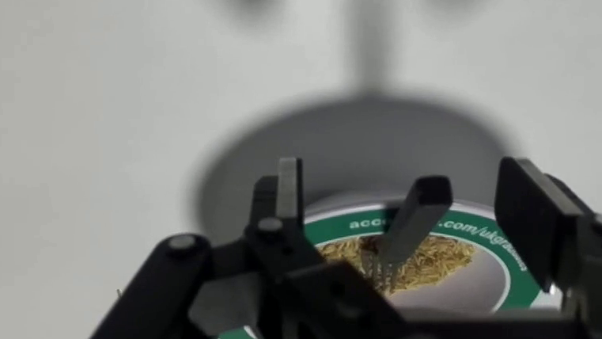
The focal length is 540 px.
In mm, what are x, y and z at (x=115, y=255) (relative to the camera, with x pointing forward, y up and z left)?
(306, -47, 103)

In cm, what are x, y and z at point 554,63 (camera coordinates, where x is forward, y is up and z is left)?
(21.8, 4.3, -10.3)

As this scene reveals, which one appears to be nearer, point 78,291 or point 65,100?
point 65,100

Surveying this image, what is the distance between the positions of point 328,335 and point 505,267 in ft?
0.611

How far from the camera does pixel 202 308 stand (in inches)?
4.42

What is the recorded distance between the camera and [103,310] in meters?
0.354

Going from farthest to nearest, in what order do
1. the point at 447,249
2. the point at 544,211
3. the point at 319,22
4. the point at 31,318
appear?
the point at 31,318
the point at 447,249
the point at 319,22
the point at 544,211

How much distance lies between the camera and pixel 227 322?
12.1 cm

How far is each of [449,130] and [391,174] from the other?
3.8 cm

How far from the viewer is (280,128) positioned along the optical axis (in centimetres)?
23.6

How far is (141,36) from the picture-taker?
195 millimetres

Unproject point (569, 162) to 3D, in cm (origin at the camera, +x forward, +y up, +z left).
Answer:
(26.9, 0.4, -13.2)

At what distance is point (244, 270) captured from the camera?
0.385 ft

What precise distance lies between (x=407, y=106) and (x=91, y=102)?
0.430ft

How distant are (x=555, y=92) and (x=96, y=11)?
7.40 inches

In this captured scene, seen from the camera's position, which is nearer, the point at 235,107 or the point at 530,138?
the point at 235,107

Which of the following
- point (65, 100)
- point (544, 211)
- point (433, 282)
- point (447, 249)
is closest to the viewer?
point (544, 211)

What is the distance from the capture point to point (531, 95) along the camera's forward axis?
0.758ft

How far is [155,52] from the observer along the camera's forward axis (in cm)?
20.1

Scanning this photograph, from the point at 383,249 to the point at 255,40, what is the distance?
0.328ft

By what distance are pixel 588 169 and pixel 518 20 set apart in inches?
4.42

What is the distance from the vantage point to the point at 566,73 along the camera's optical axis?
0.731ft

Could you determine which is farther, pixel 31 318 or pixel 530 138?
pixel 31 318
